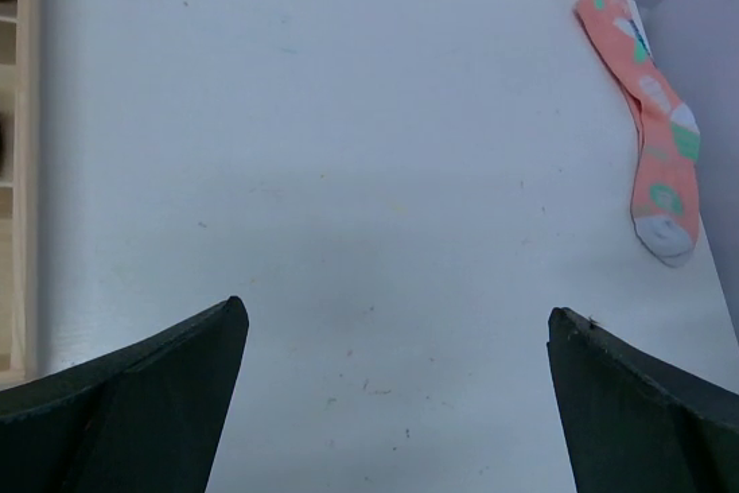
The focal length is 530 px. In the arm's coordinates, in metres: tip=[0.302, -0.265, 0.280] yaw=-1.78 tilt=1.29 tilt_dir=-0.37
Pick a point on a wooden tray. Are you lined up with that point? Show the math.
Wooden tray: pixel (12, 22)
Going straight down, the gripper lands at: (228, 397)
Offset right in the image ≈ -0.170 m
Offset up in the image ≈ 0.213 m
Image right, in the arm's axes = (cos(yaw), sin(yaw)) = (cos(-1.78), sin(-1.78)) = (-0.208, -0.978)
Image up, in the arm's axes = (-sin(yaw), cos(yaw)) = (0.978, -0.208)
Move = offset right × image right + offset up × image up = -0.170 × (-0.208, -0.978) + 0.213 × (0.978, -0.208) = (0.244, 0.122) m
Target = tip + move = (0.302, -0.265) + (0.244, 0.122) = (0.546, -0.143) m
Length of the move = √(0.244² + 0.122²) = 0.273 m
Lined up (within 0.02 m)? 0.273 ≥ 0.02, so no
